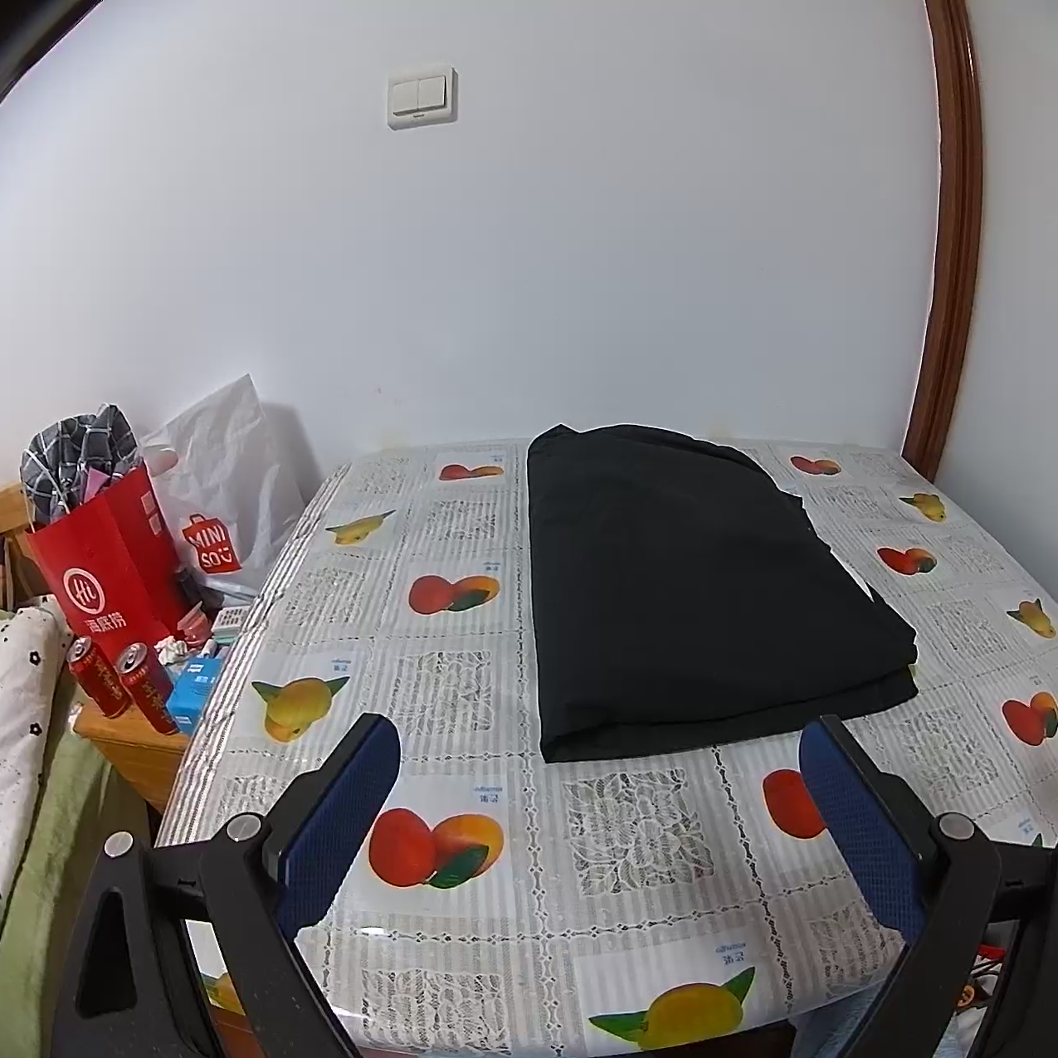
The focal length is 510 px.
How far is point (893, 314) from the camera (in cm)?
66.7
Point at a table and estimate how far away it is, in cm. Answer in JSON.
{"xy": [625, 839], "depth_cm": 27.2}
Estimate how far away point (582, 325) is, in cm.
64.7
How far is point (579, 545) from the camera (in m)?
0.417
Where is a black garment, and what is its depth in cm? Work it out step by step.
Position in the image: (691, 598)
Edge pixels: (531, 596), (851, 575)
Apparent size = √((851 - 531)² + (596 - 575)²) = 321 px
Physical size ≈ 25.2 cm
Depth = focal length · physical size / apparent size = 510 · 25.2 / 321 = 40.0 cm
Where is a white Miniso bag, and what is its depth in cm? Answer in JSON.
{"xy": [210, 499], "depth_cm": 55.3}
